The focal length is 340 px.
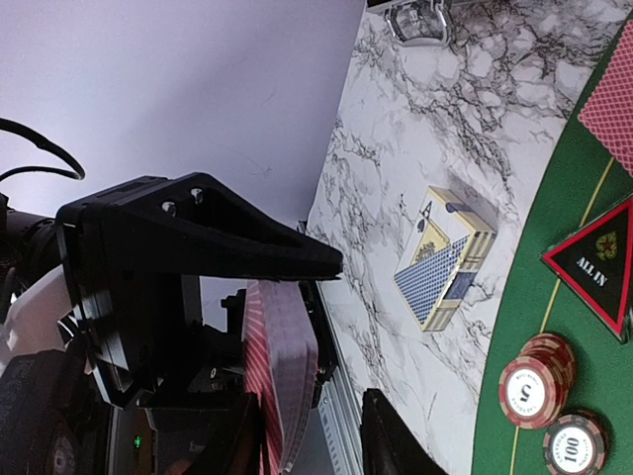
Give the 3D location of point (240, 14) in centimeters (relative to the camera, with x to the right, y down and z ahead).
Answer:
(-10.0, -32.6, 42.6)

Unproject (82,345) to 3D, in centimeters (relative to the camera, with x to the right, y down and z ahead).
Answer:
(-8.7, 4.3, 10.7)

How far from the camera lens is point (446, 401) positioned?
22.5 centimetres

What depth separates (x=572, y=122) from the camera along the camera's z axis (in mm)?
140

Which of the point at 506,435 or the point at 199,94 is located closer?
the point at 506,435

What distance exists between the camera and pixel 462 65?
23.2cm

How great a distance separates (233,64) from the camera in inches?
18.61

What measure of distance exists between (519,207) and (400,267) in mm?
119

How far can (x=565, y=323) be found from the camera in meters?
0.14

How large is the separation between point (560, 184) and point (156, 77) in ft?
1.74

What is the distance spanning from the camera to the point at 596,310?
0.12 m

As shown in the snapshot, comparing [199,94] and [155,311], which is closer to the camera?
[155,311]

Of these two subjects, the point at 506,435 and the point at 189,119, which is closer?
the point at 506,435

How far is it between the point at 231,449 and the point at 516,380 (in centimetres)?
15.4

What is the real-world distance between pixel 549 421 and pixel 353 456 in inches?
11.92

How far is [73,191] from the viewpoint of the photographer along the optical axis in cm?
54.2

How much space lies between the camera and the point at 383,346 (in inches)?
12.92
